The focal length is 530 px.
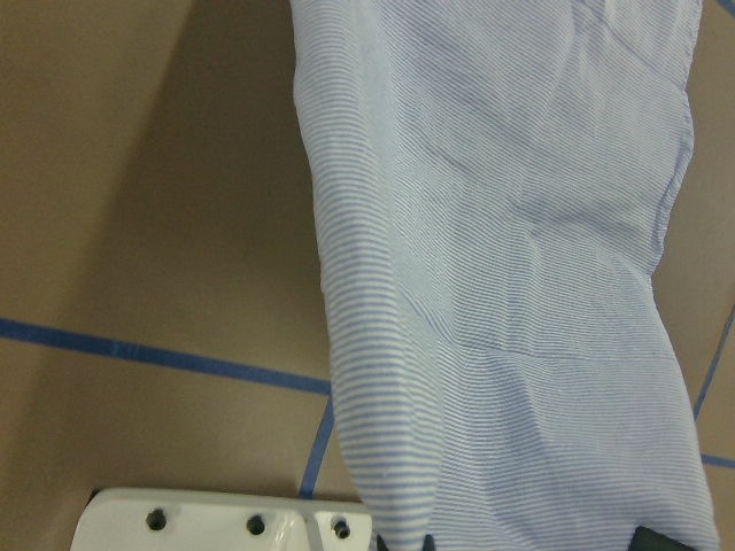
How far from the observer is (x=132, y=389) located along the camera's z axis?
0.32 meters

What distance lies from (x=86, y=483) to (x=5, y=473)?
4.4 centimetres

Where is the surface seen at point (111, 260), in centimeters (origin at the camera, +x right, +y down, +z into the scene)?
(-14.7, -1.1, 30.6)

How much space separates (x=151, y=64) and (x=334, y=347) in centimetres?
21.8

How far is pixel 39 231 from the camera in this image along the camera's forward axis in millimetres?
291

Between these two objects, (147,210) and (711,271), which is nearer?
(147,210)

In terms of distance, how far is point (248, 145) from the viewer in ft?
1.05

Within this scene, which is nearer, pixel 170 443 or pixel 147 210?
pixel 147 210

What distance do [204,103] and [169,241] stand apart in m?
0.08

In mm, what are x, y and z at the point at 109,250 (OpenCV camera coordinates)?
(-147, -16, 305)

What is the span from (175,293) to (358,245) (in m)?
0.19

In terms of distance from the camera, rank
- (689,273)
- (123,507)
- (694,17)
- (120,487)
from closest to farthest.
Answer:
(123,507) < (120,487) < (694,17) < (689,273)

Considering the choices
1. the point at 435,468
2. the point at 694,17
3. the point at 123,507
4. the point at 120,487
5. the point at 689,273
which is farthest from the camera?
the point at 689,273

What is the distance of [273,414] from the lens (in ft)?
1.17

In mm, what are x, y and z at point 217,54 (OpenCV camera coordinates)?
(-86, -128, 305)

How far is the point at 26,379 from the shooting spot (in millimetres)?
299

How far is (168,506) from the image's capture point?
31.2cm

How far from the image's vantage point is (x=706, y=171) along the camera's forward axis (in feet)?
1.53

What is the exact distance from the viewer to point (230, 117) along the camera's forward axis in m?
0.31

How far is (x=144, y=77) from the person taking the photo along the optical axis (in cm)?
29.6

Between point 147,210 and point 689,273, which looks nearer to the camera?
point 147,210

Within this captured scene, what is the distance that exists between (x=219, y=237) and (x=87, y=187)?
0.249 feet
